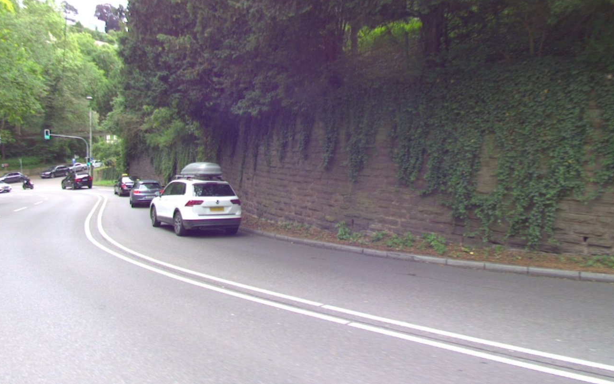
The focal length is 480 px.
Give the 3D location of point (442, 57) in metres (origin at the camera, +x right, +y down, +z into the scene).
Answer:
(2.80, -2.73, 10.13)

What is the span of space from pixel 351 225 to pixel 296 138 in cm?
338

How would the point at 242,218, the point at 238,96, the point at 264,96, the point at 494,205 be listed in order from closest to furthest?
the point at 494,205 < the point at 242,218 < the point at 264,96 < the point at 238,96

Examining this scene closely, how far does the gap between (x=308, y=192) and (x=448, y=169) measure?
14.3 ft

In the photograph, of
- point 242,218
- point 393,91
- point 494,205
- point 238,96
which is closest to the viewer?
point 494,205

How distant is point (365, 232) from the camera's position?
38.3 ft

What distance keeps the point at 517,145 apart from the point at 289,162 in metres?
6.64

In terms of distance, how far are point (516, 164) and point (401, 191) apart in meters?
2.51

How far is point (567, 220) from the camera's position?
28.9ft

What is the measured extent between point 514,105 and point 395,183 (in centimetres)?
293

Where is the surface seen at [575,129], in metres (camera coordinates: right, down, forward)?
(4.63, -1.07, 8.68)

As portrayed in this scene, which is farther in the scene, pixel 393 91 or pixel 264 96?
pixel 264 96

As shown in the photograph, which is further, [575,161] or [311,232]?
[311,232]

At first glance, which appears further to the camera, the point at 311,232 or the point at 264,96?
the point at 264,96

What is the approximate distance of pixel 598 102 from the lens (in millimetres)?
8636

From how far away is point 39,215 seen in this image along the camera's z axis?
18850 millimetres

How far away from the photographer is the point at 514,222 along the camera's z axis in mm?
9163

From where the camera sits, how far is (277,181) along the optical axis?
14.8 metres

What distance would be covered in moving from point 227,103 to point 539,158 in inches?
383

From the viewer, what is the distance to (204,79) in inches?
604

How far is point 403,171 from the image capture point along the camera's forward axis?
35.4 feet

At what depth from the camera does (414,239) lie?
10.5 metres

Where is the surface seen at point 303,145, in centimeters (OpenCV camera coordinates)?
(-11, -129, 1349)
